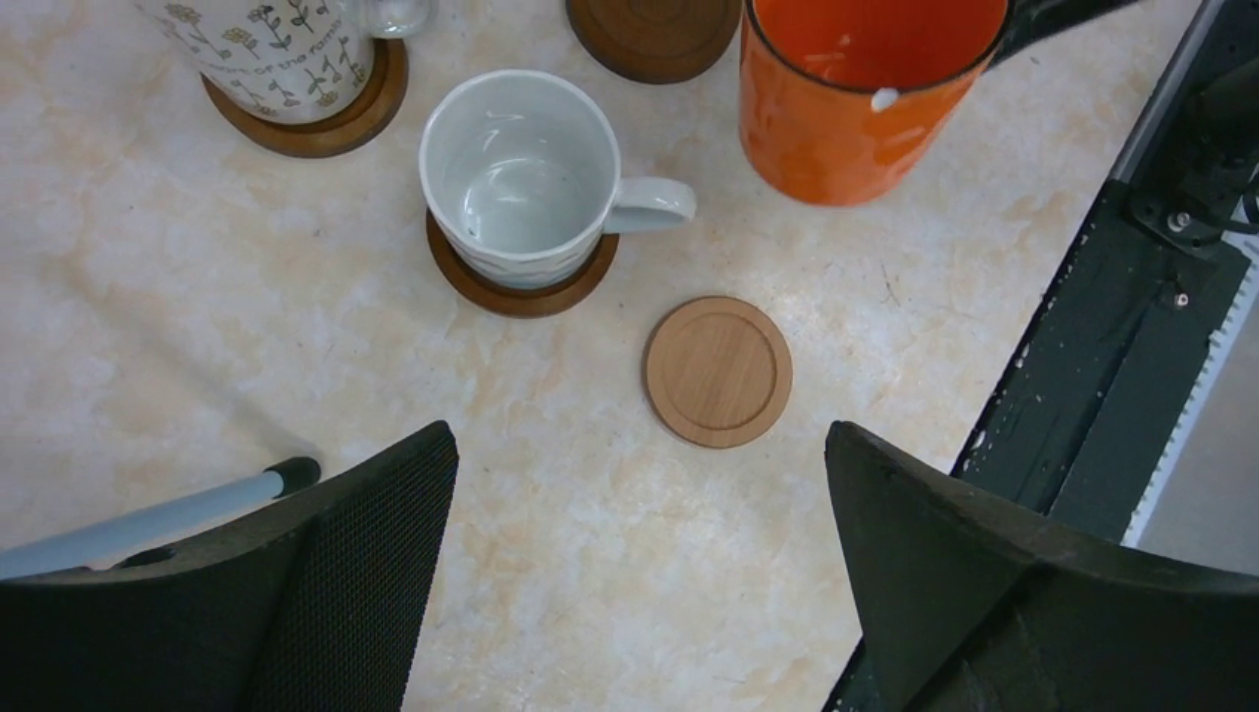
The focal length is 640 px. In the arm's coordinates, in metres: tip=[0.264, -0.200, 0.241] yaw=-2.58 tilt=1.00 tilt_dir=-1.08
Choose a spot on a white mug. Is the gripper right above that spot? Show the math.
White mug: pixel (520, 178)
Where the gripper would land: (598, 437)
Gap right in the image ≈ -0.047 m
Gap up in the image ≈ 0.147 m
Image right, in the arm's axes = (cos(yaw), sin(yaw)) = (cos(-2.58), sin(-2.58)) = (-0.846, -0.533)
Image up, in the arm's axes = (-sin(yaw), cos(yaw)) = (0.533, -0.846)
Move = gap right · image right + gap up · image up = -0.047 · (-0.846, -0.533) + 0.147 · (0.533, -0.846) = (0.118, -0.099) m
New position = tip + move = (0.264, -0.200) + (0.118, -0.099) = (0.382, -0.299) m
Distance to move = √(0.118² + (-0.099)²) = 0.154 m
Lined up (within 0.02 m)? 0.154 ≥ 0.02, so no
